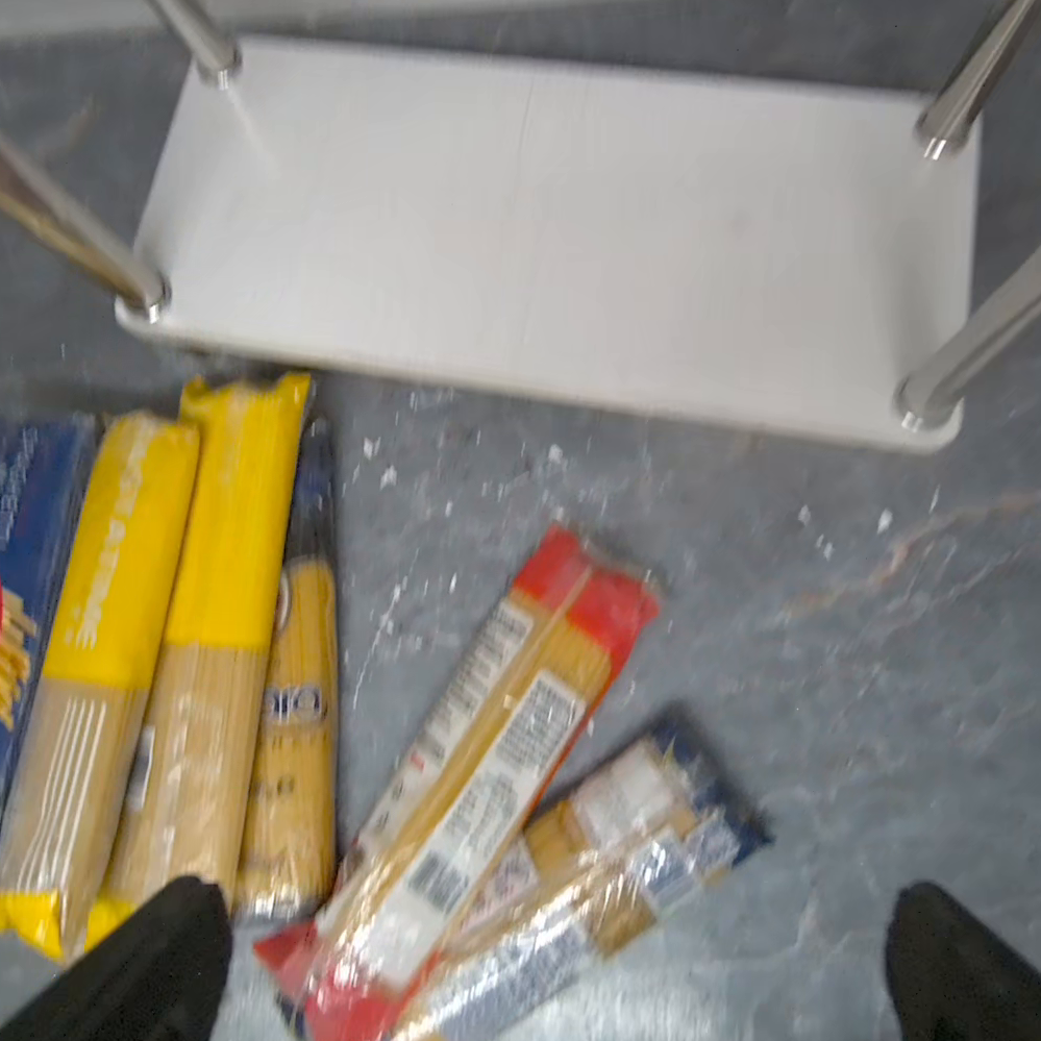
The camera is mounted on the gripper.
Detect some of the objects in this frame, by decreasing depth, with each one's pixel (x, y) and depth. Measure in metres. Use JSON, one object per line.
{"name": "yellow pasta package", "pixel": [288, 859], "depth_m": 0.390}
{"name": "yellow pasta package", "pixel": [184, 806], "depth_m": 0.379}

